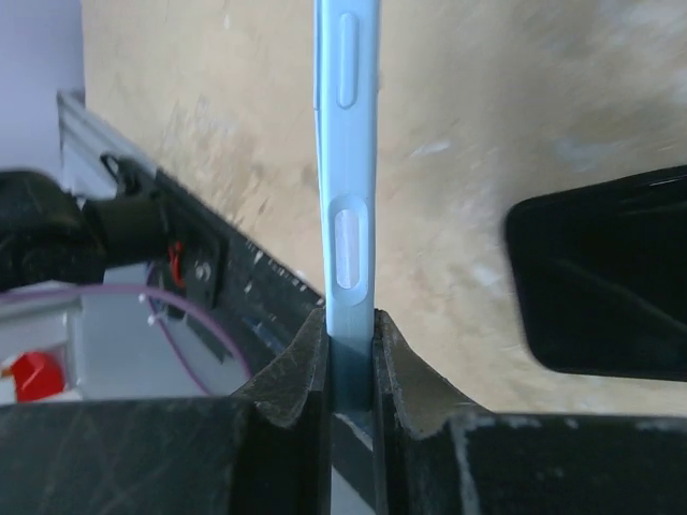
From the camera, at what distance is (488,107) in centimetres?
20.5

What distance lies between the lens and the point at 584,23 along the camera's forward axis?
0.172 m

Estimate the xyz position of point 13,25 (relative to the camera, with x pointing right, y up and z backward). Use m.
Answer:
(-0.370, 0.260, -0.531)

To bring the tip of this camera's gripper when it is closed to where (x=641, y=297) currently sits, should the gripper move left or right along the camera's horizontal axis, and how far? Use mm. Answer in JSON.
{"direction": "right", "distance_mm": 107}

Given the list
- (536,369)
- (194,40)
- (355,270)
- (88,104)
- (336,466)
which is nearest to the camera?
(355,270)

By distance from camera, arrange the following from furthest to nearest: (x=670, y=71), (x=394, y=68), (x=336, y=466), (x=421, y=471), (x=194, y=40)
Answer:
(x=194, y=40), (x=336, y=466), (x=394, y=68), (x=670, y=71), (x=421, y=471)

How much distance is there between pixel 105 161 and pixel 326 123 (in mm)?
459

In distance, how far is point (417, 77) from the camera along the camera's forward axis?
229 mm

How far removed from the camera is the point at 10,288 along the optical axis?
0.340 m

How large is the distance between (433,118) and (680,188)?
0.111 m

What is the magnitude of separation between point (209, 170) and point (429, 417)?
1.157ft

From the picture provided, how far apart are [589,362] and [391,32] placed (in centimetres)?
18.0

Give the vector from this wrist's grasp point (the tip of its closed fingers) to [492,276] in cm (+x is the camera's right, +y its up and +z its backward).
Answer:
(6.8, 1.9, -7.1)

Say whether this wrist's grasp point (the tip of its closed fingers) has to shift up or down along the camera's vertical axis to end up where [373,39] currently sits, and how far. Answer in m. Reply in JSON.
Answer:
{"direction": "up", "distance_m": 0.071}

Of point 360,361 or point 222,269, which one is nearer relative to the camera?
point 360,361

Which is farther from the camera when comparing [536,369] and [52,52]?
[52,52]

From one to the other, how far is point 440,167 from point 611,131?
0.078m

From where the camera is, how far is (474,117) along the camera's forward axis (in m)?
0.211

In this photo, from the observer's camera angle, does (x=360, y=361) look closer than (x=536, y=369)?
Yes

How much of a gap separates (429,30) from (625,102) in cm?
9.5

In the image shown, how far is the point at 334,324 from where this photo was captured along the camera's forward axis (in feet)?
0.375

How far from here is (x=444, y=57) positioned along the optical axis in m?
0.216

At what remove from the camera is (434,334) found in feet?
0.822

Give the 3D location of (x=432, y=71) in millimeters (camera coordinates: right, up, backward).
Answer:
(42, 89, -222)

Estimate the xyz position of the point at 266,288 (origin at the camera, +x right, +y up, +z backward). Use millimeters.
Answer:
(-58, -23, -354)

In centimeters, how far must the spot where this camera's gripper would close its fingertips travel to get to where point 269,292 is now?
21.2

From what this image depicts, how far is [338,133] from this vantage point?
98 mm
